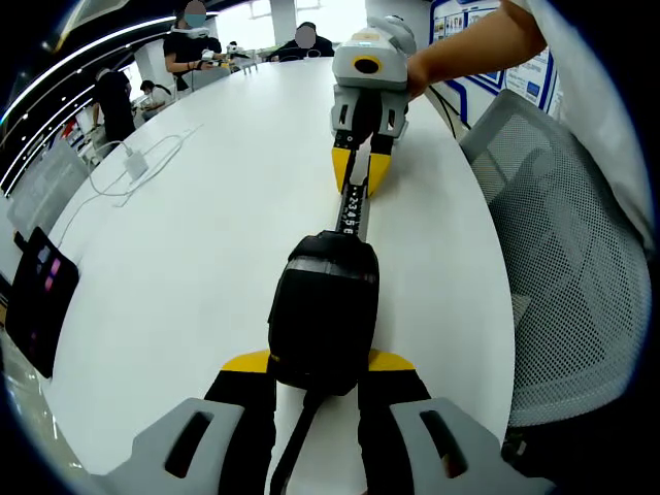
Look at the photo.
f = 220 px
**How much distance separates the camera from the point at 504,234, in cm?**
I'd estimate 22.3cm.

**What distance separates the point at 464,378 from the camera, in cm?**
12.7cm, roughly.

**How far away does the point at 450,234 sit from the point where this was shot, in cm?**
It's about 20.5cm away.

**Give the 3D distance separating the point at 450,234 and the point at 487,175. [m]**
It comes to 0.188m.

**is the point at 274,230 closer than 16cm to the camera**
Nope

